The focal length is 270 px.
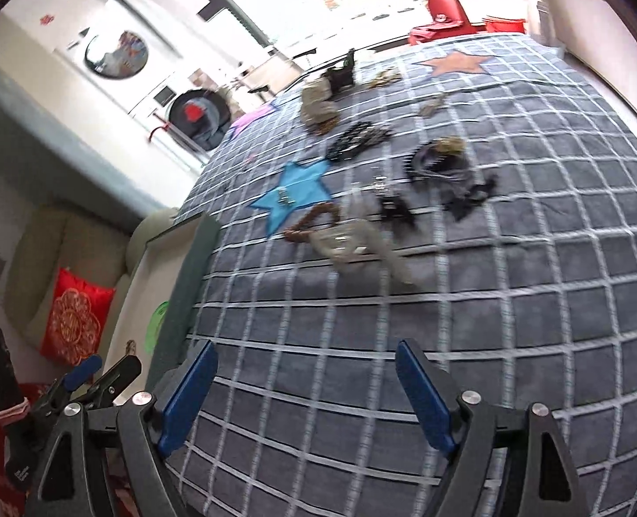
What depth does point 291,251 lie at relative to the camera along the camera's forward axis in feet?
0.866

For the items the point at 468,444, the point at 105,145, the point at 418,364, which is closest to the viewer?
the point at 468,444

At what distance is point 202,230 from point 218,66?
6.779 ft

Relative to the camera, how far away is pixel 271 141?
43.8 cm

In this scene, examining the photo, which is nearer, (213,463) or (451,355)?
(451,355)

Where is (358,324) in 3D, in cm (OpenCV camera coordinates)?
(2.9, 4.7, 18.8)

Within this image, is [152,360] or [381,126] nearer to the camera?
[152,360]

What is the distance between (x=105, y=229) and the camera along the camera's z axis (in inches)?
38.43

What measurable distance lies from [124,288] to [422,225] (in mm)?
923

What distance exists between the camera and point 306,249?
254 millimetres

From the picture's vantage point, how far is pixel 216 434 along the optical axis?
193mm

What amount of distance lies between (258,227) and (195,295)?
0.379 feet

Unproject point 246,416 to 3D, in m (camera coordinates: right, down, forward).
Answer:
(-0.059, 0.131, 0.190)

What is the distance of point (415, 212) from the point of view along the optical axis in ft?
0.694

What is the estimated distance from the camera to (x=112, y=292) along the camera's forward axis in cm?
82.1

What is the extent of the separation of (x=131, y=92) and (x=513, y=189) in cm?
195.9

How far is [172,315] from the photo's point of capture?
0.896 feet

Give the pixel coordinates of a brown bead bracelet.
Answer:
(313, 223)
